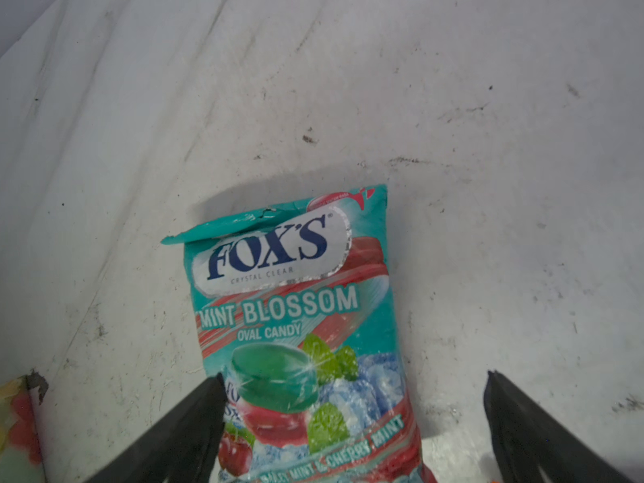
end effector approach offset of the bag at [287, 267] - 5 cm.
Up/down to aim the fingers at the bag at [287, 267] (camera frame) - Up.
